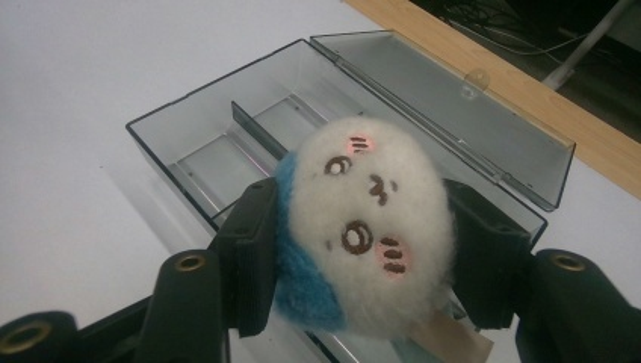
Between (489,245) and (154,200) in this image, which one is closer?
(489,245)

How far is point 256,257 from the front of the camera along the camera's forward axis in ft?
0.220

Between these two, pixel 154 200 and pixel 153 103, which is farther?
pixel 153 103

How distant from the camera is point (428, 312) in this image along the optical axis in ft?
0.245

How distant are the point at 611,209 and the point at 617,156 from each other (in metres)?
0.075

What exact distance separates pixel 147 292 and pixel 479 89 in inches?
11.09

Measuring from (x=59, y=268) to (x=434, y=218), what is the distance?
0.611 ft

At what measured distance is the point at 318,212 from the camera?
7.6 centimetres

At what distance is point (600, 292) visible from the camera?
0.056 meters

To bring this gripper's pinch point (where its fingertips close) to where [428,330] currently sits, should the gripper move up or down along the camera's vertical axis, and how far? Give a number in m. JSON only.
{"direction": "down", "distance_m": 0.027}

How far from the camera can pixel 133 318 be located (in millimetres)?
61

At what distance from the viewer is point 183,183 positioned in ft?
0.657

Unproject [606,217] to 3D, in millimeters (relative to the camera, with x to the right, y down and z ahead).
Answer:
(202, 25, 229)

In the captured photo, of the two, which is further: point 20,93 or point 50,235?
point 20,93

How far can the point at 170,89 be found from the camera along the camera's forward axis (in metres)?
0.244

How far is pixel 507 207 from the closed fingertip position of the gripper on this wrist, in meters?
0.110

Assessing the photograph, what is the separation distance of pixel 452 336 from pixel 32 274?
19.6 centimetres

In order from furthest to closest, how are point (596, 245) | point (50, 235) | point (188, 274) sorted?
point (596, 245) > point (50, 235) > point (188, 274)

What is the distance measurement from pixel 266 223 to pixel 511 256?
0.053m

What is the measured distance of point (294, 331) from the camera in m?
0.163

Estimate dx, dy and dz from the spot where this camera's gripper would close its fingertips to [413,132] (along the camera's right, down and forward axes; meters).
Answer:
(0.046, -0.035, 0.081)

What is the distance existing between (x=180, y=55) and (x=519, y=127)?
27.8cm

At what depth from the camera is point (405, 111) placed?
7.62 inches

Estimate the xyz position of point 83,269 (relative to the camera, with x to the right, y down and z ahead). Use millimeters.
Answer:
(-121, 46, 167)

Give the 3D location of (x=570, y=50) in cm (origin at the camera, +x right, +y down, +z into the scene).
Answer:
(108.9, -56.8, 141.8)

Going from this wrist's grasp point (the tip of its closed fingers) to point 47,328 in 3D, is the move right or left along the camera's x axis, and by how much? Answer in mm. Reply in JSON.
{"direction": "left", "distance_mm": 52}

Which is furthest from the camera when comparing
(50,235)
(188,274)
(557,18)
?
(557,18)
